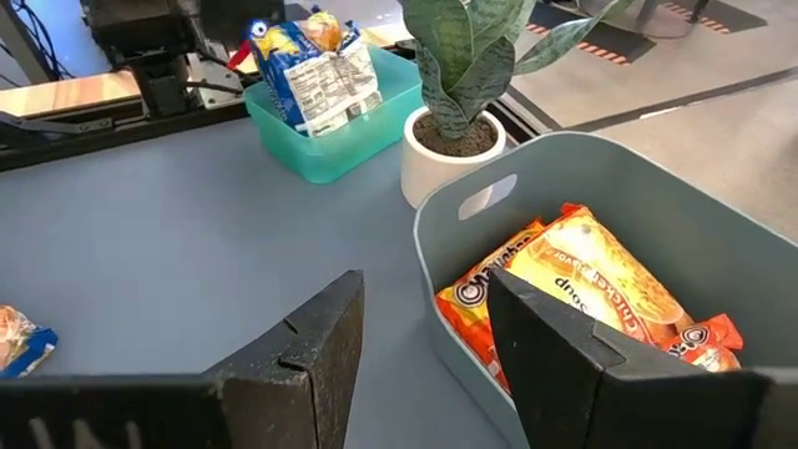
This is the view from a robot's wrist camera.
### In this wrist-cam shot, is the grey bin at (698, 213) right of the fingers?
yep

### alignment move for the blue-yellow packet at (312, 62)? Answer in a sentence.
The move is 9.5 centimeters left and 6.4 centimeters up.

### what's the forward distance to the grey bin at (698, 213) from the fingertips along the approach axis
Tell me briefly.
15.6 centimeters forward.

### Would the hand remain short of the blue-yellow packet at (312, 62) following a 20 centimeters forward move along its axis?
yep

